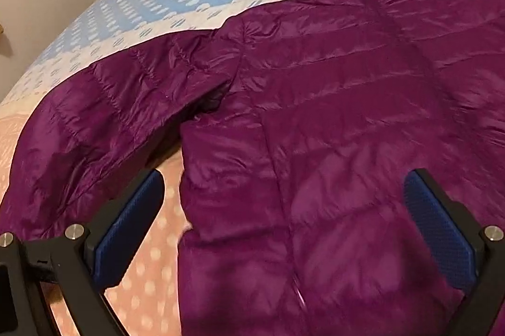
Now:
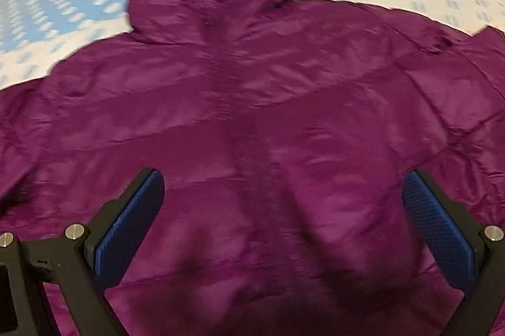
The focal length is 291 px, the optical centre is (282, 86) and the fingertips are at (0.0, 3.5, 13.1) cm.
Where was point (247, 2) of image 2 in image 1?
out of view
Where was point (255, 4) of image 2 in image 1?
out of view
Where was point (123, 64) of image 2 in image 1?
[301, 16]
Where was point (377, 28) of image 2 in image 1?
out of view
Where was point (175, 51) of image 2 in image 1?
[342, 9]
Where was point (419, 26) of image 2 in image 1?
out of view
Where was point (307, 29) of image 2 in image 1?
out of view
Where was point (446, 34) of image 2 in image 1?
out of view
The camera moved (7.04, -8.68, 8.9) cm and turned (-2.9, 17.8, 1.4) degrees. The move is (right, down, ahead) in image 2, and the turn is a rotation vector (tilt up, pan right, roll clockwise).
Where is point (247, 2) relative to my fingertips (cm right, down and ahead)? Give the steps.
Same point in image 1: out of view, so can't triangulate
Estimated depth ≈ 33.4 cm
Right of the camera ≈ -4.1 cm
Down from the camera ≈ -10.0 cm
Offset = (right, down, depth) - fingertips = (-4.1, -10.0, 33.4) - (0.0, 3.5, 13.1) = (-4.1, -13.5, 20.3) cm
Would closing now pinch that exact spot? no
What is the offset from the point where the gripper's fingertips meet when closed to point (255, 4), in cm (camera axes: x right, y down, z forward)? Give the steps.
Same point in image 1: out of view, so can't triangulate
Estimated depth ≈ 32.8 cm
Right of the camera ≈ -3.1 cm
Down from the camera ≈ -9.5 cm
Offset = (right, down, depth) - fingertips = (-3.1, -9.5, 32.8) - (0.0, 3.5, 13.1) = (-3.1, -13.0, 19.7) cm
Would closing now pinch that exact spot? no
